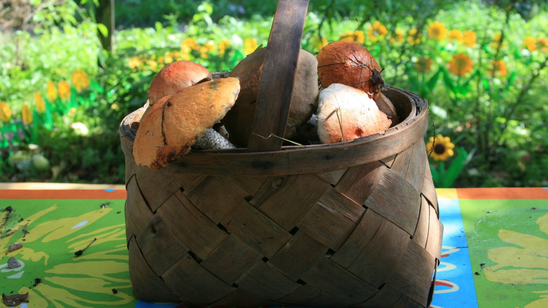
real length of the basket rim: 12.0 in
the mushroom @ [181, 121] depth estimate: 25.4 in
est. distance the basket rim @ [297, 154] to the mushroom @ [181, 121]: 4.8 in
